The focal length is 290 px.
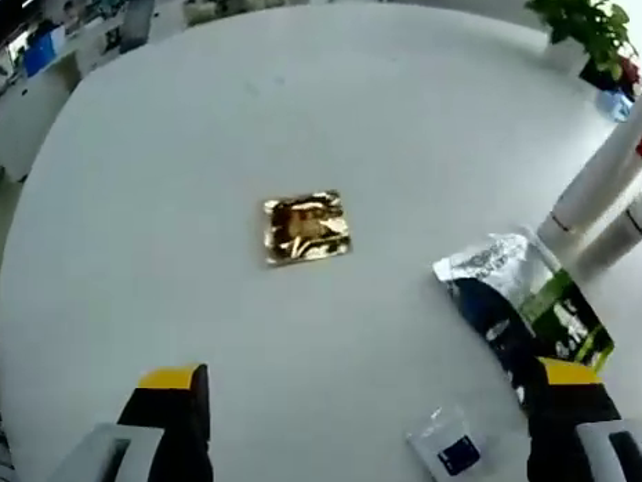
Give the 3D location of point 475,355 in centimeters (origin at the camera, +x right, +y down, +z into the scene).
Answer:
(10.1, 7.8, 16.4)

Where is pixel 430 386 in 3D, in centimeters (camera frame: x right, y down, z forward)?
(6.5, 9.1, 15.7)

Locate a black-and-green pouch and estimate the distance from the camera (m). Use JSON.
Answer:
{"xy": [529, 303], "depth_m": 0.177}

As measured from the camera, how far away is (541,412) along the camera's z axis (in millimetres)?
59

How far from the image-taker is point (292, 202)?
238 mm

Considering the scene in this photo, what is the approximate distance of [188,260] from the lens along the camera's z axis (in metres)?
0.211

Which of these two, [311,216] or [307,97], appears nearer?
[311,216]

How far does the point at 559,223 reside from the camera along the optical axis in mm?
182

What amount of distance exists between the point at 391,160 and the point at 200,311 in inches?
8.31

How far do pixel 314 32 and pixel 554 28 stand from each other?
0.651 metres

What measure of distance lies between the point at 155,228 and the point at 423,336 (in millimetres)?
231

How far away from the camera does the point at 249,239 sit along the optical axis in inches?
8.63

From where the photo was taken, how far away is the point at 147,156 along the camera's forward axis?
11.17 inches

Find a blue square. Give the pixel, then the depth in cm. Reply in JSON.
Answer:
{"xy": [449, 450], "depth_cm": 13.1}

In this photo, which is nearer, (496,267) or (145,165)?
(496,267)

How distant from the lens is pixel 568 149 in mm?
297

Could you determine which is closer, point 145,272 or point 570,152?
point 145,272

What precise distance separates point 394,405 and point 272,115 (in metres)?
0.307

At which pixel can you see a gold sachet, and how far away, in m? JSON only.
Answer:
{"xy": [307, 228], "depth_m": 0.223}

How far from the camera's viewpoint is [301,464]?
5.26 inches
